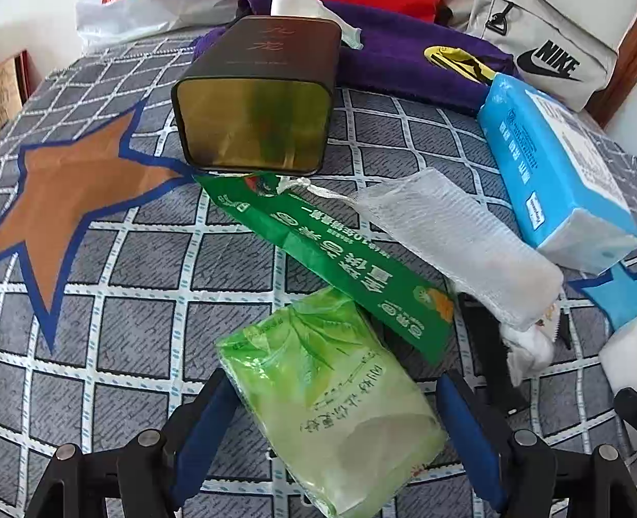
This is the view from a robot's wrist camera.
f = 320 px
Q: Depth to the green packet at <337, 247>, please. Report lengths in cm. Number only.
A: 13.5
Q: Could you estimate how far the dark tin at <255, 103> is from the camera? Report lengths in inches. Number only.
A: 5.5
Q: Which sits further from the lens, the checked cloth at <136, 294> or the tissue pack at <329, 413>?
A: checked cloth
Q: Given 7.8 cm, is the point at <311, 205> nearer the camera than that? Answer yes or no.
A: No
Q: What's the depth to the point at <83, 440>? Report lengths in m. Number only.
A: 0.091
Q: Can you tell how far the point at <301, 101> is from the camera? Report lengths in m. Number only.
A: 0.138
